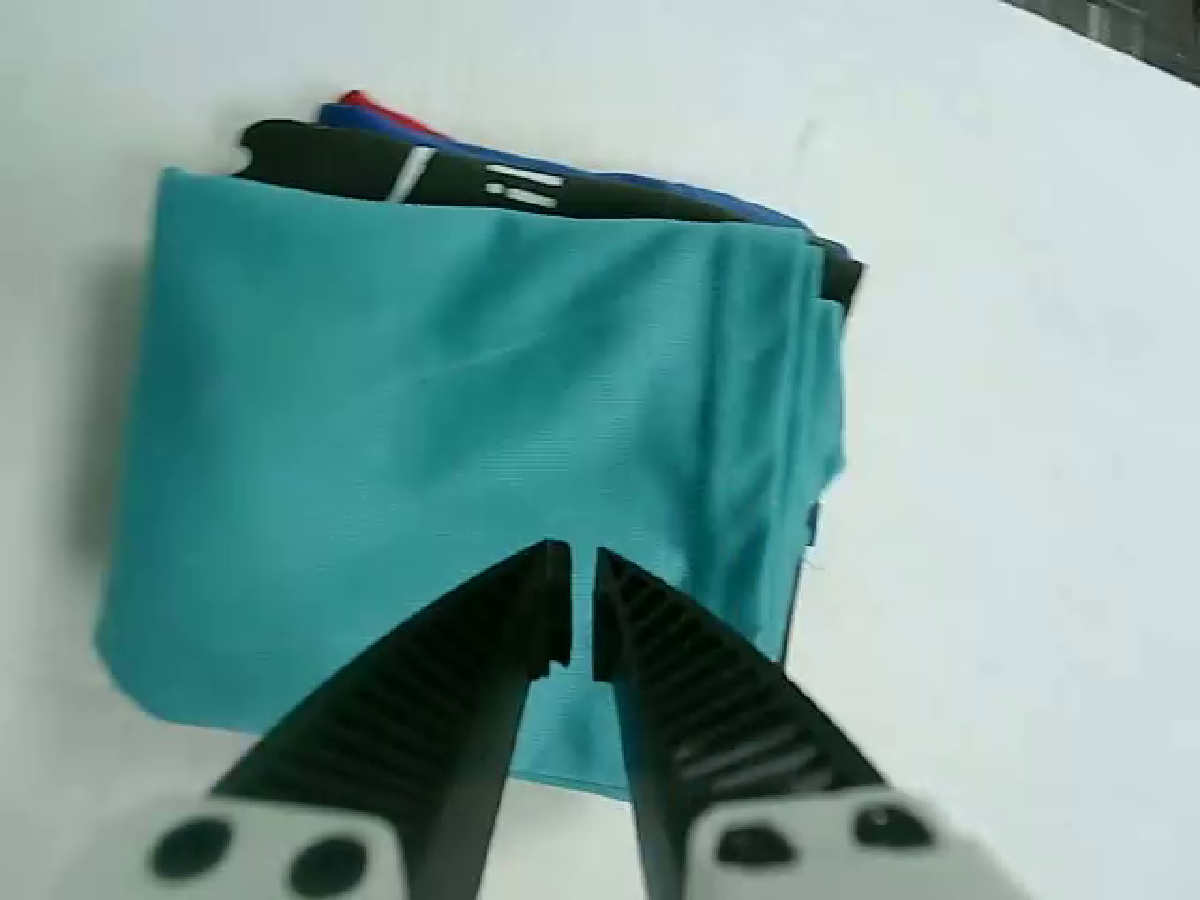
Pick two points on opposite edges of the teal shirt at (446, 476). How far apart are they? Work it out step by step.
Physical span ≈ 16.1 cm
Edge pixels: (125, 431), (807, 528)
Apparent span = √((807 − 125)² + (528 − 431)²) = 689 px
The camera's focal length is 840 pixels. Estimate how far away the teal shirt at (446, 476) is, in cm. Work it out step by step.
Depth = focal length × physical span / apparent span = 840 × 16.1 / 689 = 19.6 cm
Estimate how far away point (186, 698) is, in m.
0.19
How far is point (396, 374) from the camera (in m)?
0.20
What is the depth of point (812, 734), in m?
0.09
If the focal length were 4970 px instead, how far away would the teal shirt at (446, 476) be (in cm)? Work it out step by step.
Depth = focal length × physical span / apparent span = 4970 × 16.1 / 689 = 116.1 cm
